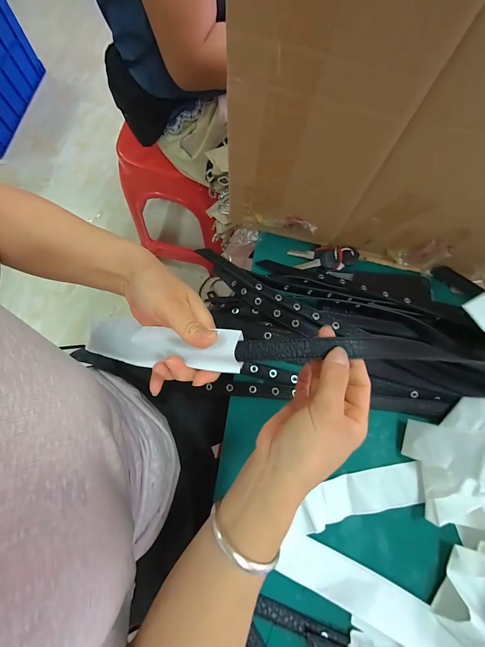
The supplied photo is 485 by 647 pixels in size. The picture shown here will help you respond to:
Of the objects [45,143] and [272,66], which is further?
[45,143]

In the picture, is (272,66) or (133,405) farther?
(133,405)

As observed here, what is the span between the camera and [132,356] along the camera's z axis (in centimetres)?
30.9

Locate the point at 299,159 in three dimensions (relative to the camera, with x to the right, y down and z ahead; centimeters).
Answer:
(6.1, -17.6, 30.2)

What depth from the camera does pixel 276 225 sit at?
415 mm

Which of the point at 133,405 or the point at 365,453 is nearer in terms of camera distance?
the point at 365,453

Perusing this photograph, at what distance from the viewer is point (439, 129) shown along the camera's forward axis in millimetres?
240

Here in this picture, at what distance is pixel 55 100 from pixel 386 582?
1947 mm

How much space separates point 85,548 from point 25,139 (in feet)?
5.666

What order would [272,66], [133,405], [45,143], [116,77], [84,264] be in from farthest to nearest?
[45,143], [116,77], [133,405], [84,264], [272,66]

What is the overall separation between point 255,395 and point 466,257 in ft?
1.149

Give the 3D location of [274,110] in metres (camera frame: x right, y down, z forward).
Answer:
(0.029, -0.196, 0.258)

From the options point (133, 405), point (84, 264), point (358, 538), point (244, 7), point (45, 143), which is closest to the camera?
point (244, 7)

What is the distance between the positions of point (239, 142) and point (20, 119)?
5.035 feet

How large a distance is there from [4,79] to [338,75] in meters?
1.620

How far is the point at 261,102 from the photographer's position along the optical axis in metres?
0.256

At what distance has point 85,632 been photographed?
0.182m

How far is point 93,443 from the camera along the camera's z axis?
23.4 centimetres

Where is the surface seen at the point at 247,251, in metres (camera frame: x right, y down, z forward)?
(0.007, -0.117, 0.451)

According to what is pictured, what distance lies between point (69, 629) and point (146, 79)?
73.5 cm

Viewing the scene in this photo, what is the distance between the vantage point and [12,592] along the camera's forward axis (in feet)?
0.515

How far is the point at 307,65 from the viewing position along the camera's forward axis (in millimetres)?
224

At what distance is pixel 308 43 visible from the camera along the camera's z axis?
0.213 m
